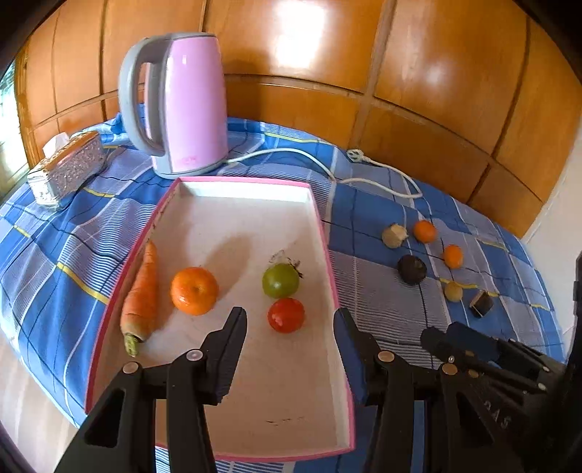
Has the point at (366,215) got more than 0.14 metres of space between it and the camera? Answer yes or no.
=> Yes.
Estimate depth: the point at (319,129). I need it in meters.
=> 0.450
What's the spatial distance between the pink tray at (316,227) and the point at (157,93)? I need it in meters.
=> 0.288
